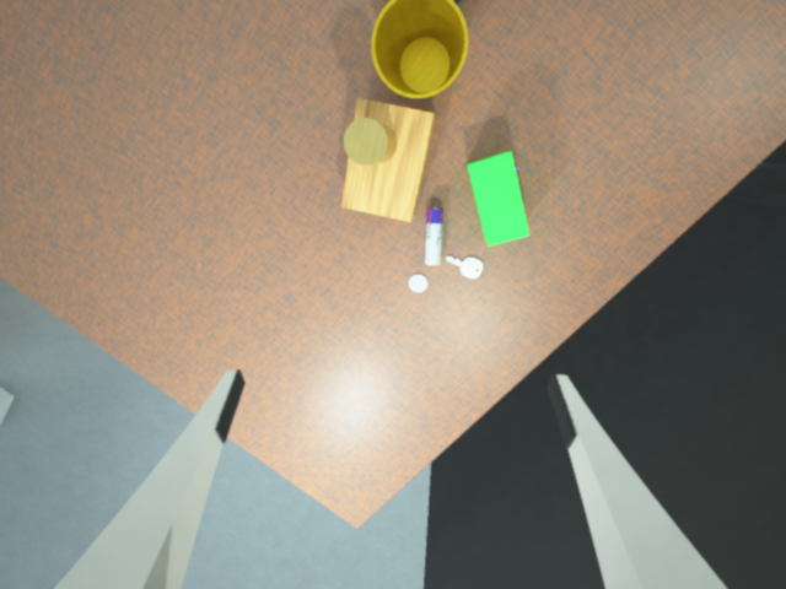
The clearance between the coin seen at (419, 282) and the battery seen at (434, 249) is 2 cm.
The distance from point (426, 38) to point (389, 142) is 15 cm.
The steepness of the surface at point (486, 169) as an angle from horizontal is 0 deg.
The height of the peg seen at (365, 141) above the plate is 7 cm.
